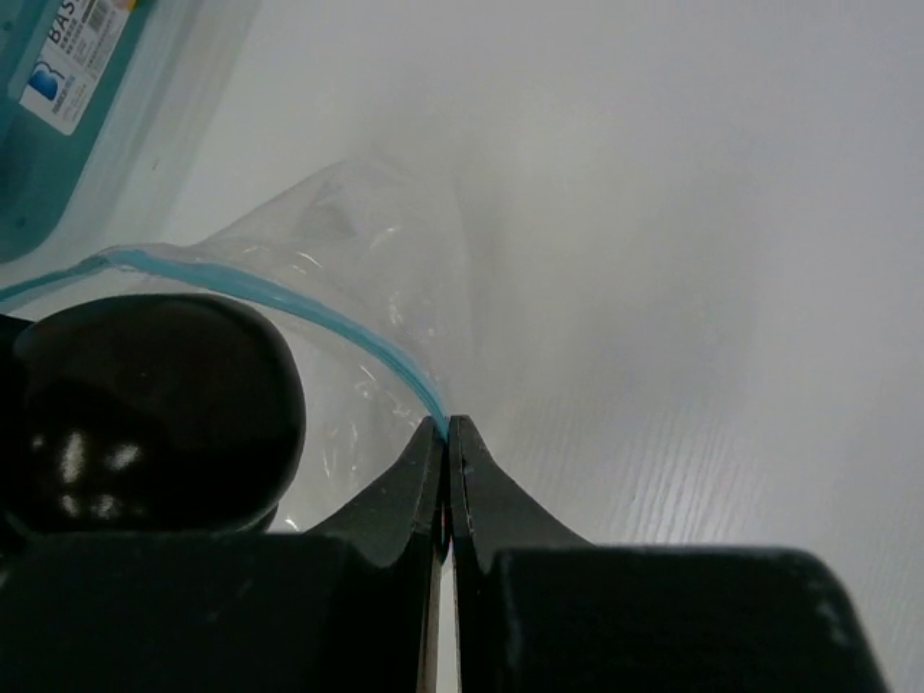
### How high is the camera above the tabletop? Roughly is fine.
305 mm

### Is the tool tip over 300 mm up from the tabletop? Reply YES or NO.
NO

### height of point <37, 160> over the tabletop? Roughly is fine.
41 mm

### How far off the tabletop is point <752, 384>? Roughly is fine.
0 mm

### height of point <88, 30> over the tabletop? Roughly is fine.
48 mm

